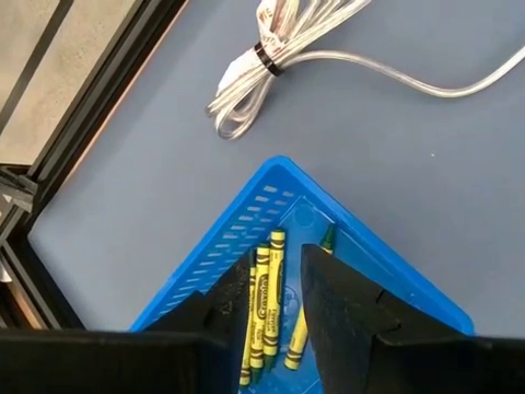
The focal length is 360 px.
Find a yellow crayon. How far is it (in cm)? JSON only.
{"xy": [277, 253], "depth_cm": 21.7}
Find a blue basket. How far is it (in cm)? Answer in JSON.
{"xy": [281, 200], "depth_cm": 20.8}
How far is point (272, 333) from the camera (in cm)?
21.8
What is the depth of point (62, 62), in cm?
135.7
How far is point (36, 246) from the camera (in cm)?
31.4
